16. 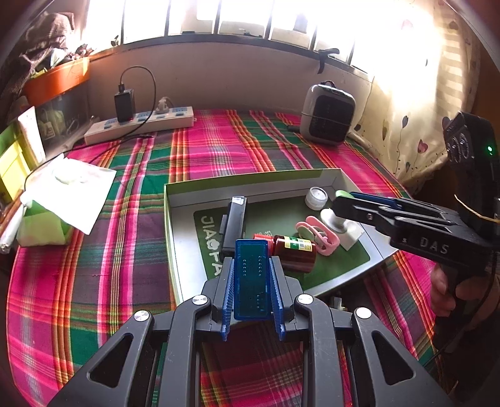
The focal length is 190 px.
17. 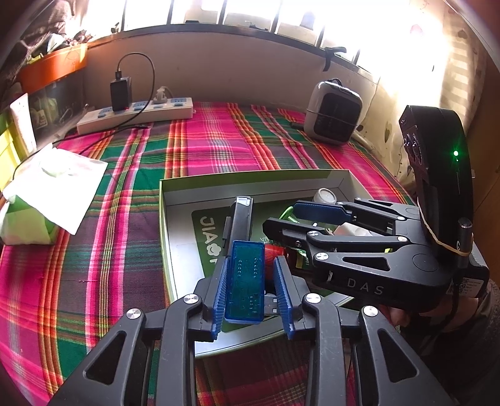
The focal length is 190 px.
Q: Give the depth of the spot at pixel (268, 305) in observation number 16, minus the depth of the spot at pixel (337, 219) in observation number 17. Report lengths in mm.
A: -60 mm
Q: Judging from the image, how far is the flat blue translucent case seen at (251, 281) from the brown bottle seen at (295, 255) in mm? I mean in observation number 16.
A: 59 mm
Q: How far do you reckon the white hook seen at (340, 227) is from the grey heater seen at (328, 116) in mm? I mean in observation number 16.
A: 277 mm
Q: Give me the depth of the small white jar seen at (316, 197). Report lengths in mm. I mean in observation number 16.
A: 233 mm
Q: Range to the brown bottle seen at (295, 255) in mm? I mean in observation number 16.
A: 157 mm
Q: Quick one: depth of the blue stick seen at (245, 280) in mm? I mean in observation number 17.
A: 111 mm
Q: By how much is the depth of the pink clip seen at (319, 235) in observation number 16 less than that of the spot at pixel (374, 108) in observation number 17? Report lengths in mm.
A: 280 mm
